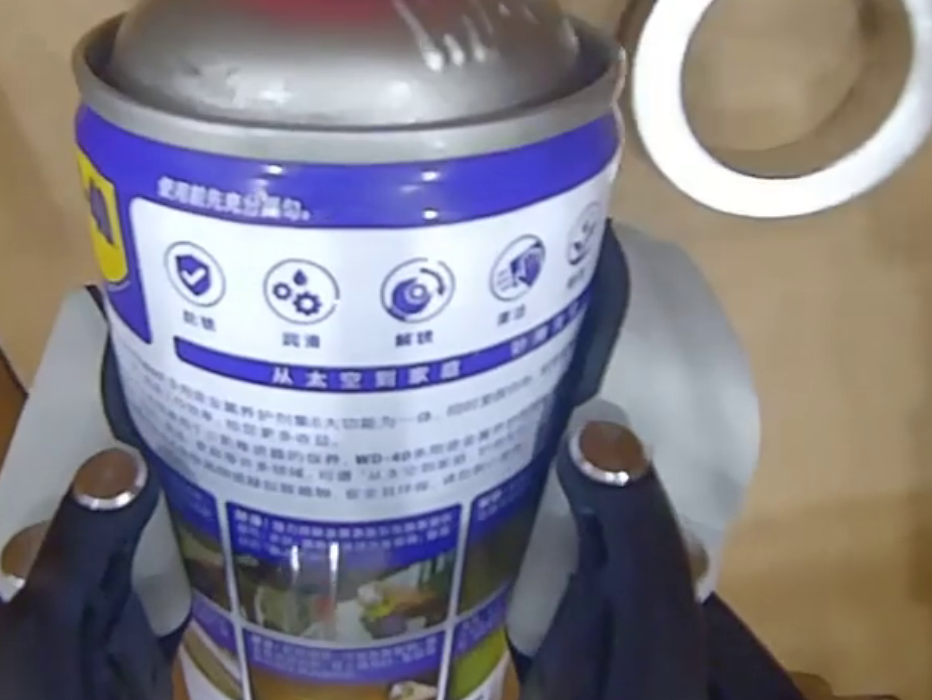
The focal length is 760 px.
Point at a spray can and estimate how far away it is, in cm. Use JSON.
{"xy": [350, 143], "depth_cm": 6.8}
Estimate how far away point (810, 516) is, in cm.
17.0
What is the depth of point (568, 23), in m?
0.09
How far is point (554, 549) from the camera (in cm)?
9.0
